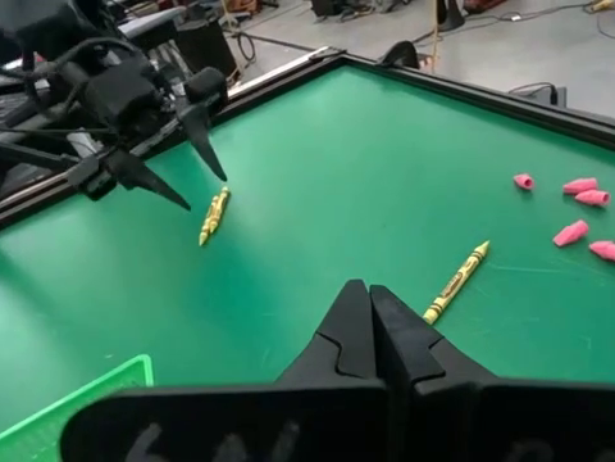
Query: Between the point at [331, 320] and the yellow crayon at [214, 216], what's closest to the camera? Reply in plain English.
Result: Of the point at [331, 320] and the yellow crayon at [214, 216], the shallower in depth is the point at [331, 320].
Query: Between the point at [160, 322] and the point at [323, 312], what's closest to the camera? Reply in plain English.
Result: Of the point at [160, 322] and the point at [323, 312], the shallower in depth is the point at [323, 312].
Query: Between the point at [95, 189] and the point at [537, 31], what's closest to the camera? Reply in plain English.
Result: Of the point at [95, 189] and the point at [537, 31], the shallower in depth is the point at [95, 189].
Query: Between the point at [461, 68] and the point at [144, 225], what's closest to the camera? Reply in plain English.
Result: Of the point at [461, 68] and the point at [144, 225], the shallower in depth is the point at [144, 225].
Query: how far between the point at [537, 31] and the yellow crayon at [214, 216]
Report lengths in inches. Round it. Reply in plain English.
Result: Measured point to point, the point at [537, 31] and the yellow crayon at [214, 216] are 133 inches apart.
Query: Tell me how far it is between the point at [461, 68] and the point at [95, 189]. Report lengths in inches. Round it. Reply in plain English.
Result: A straight line from the point at [461, 68] to the point at [95, 189] would be 117 inches long.
